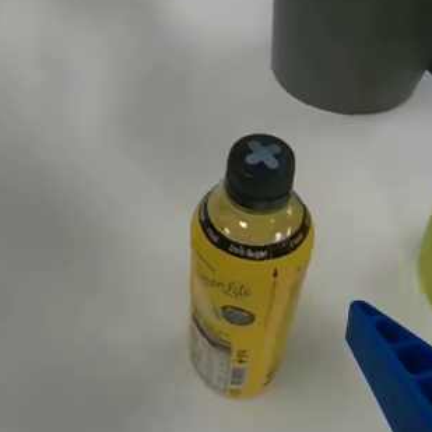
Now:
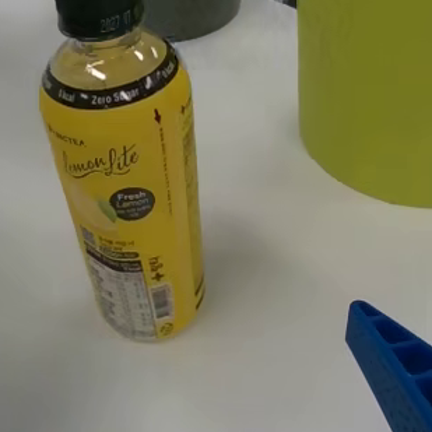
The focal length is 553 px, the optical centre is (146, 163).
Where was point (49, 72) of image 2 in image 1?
[206, 205]
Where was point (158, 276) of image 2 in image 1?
[241, 360]
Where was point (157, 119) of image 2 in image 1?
[274, 275]
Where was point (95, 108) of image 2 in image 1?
[230, 253]
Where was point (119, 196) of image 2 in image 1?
[229, 308]
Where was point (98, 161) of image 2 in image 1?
[220, 283]
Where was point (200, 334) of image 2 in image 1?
[261, 404]
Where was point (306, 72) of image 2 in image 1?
out of view
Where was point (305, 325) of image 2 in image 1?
out of view
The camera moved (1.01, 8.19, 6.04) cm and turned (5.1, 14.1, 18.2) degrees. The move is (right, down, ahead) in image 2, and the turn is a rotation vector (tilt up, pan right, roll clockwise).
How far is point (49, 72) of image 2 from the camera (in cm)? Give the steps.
Same point in image 1: (206, 205)
Lens distortion: small
Corrected for the turn = (206, 205) rotated by (-5.1, -14.1, -18.2) degrees = (90, 255)
Parallax in y = 255 - 72 = 183 px
Pixels from centre = 255 - 163 = 92 px
Depth = (focal length * move down - pixels from centre * move ahead) / parallax = (553 * 8.19 - 92 * 6.04) / 183 = (4529.07 - 555.68) / 183 = 3973.39 / 183 = 21.7 cm
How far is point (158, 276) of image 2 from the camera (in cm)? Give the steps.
Same point in image 1: (241, 360)
Lens distortion: small
Corrected for the turn = (241, 360) rotated by (-5.1, -14.1, -18.2) degrees = (172, 392)
Parallax in y = 392 - 276 = 116 px
Pixels from centre = 392 - 163 = 229 px
Depth = (focal length * move down - pixels from centre * move ahead) / parallax = (553 * 8.19 - 229 * 6.04) / 116 = (4529.07 - 1383.16) / 116 = 3145.91 / 116 = 27.1 cm
